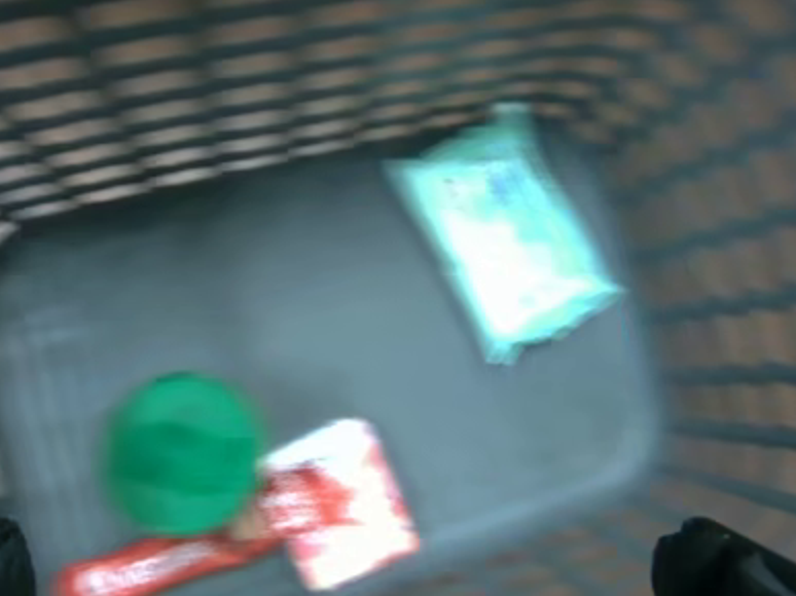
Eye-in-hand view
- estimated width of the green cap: 6.0 centimeters
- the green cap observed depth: 27.2 centimeters
